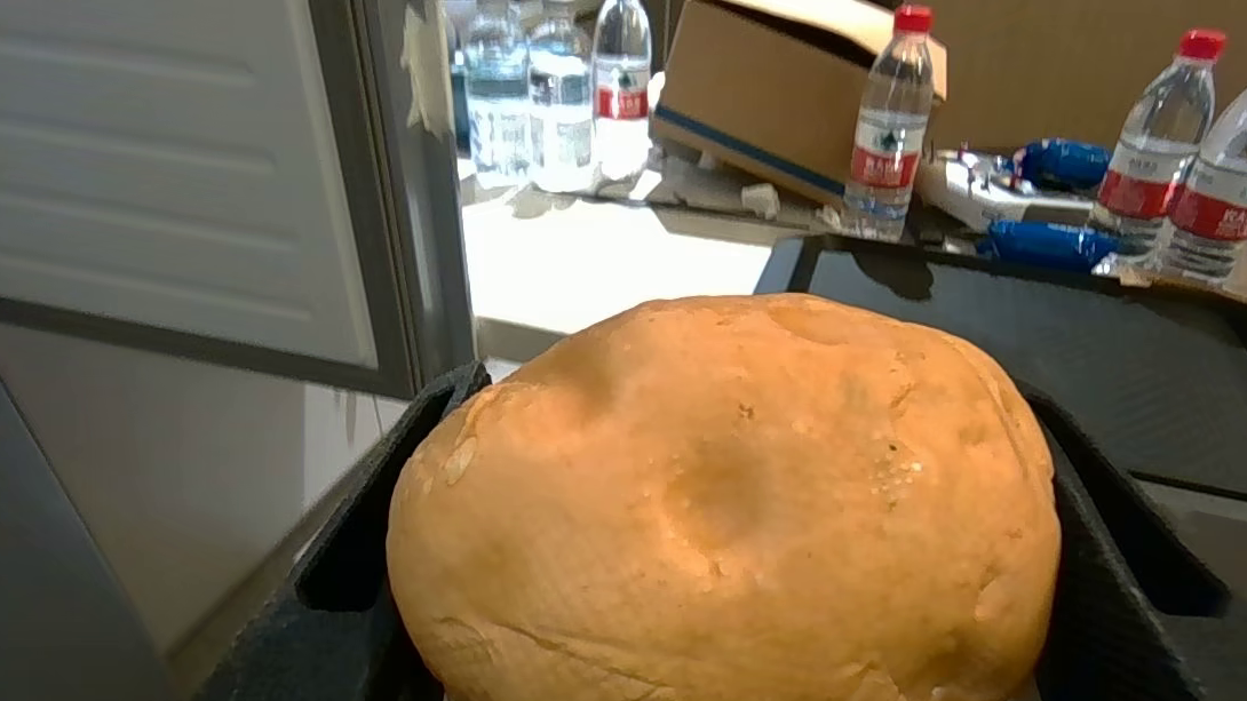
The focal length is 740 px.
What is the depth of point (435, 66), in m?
0.46
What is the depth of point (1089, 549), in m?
0.08
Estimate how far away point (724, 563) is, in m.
0.07
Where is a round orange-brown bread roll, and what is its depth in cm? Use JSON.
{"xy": [724, 538], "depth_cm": 7.0}
